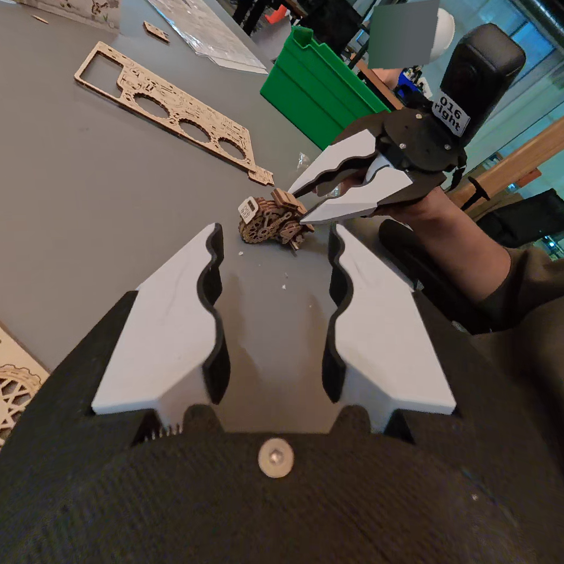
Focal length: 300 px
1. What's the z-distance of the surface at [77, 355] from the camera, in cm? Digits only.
7.4
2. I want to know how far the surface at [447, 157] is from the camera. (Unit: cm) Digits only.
25.4
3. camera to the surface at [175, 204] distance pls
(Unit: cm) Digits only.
21.6
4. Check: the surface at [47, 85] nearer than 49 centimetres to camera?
Yes.
